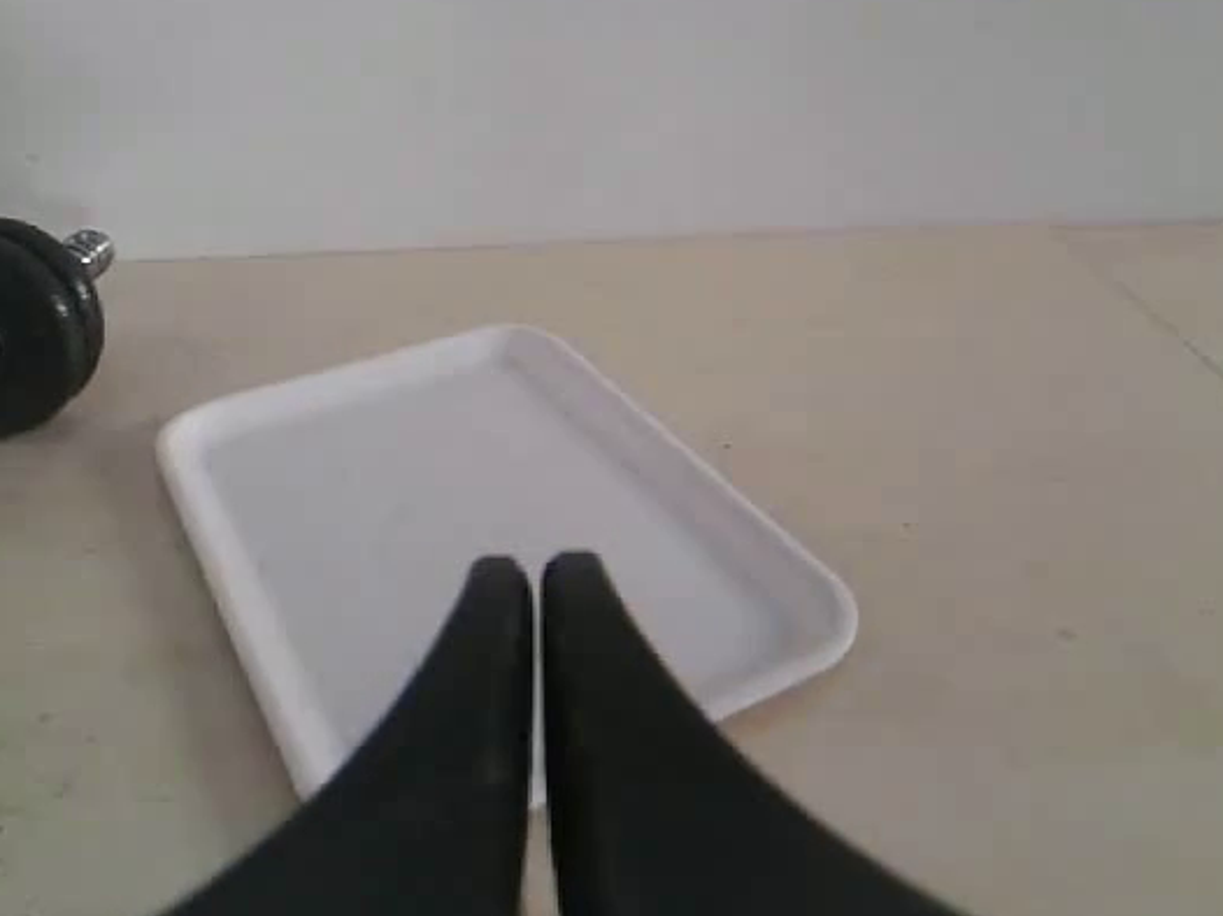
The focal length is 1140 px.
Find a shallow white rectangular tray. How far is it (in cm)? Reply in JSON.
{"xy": [245, 514], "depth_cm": 46.9}
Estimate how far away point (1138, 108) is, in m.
0.69
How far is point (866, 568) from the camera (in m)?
0.44
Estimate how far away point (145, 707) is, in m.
0.38
